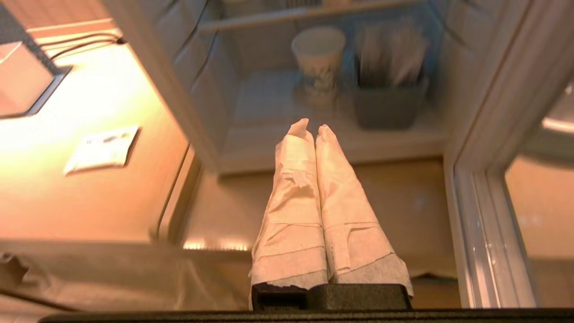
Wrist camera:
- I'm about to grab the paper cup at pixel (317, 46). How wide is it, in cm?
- 6.3 centimeters
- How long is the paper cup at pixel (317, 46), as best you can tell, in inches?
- 3.8 inches
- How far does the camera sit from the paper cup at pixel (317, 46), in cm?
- 40.5 centimeters
